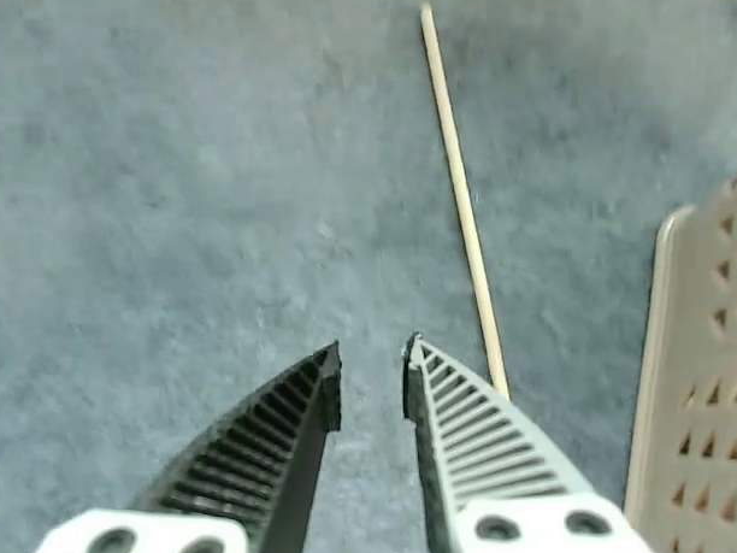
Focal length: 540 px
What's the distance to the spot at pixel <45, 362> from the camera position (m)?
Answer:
Somewhere near 0.236 m.
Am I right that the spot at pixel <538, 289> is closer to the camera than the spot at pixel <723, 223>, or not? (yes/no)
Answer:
no
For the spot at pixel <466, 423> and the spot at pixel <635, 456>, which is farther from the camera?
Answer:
The spot at pixel <635, 456> is deeper.
